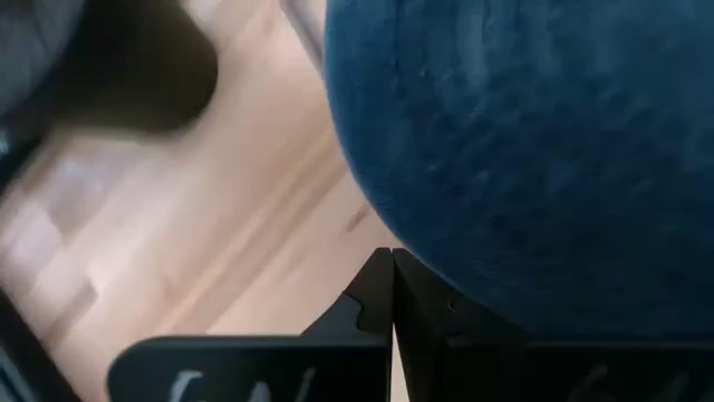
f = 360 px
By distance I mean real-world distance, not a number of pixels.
Going straight from the spot at pixel (171, 88) to the spot at pixel (260, 219) covers 8 cm.
When the spot at pixel (173, 41) and the spot at pixel (397, 293) are compared by camera distance, the farther is the spot at pixel (173, 41).
The camera sees the spot at pixel (194, 127) at a depth of 23 cm.
From the viewpoint of this photo, the spot at pixel (150, 28) is 16 cm away.
